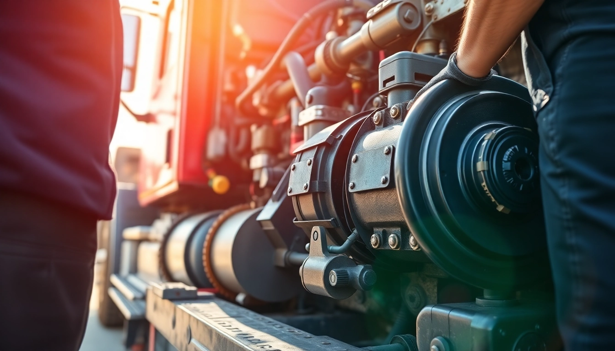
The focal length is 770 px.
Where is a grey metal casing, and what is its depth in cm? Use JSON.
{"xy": [407, 74], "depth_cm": 148.4}
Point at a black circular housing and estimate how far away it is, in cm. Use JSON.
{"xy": [474, 183], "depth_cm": 125.3}
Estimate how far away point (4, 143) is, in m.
1.318
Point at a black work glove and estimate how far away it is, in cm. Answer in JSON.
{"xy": [453, 75], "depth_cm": 130.6}
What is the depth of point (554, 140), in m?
1.143
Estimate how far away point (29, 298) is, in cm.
136.2
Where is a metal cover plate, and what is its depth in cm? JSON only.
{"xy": [371, 169], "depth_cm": 139.3}
